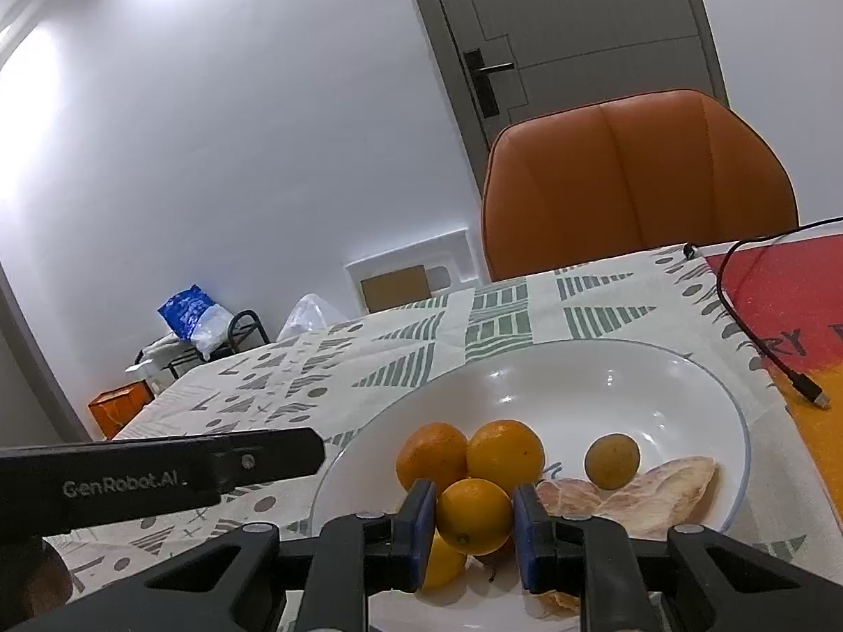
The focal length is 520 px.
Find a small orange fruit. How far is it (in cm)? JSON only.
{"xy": [504, 450], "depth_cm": 24.7}
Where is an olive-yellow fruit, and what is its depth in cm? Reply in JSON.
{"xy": [612, 460], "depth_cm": 23.4}
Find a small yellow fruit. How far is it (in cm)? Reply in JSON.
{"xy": [446, 564], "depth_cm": 21.4}
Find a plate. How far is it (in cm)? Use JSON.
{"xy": [581, 390], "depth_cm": 29.7}
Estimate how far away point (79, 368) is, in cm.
227.1
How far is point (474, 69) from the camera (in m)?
1.48
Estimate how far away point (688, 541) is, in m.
0.08
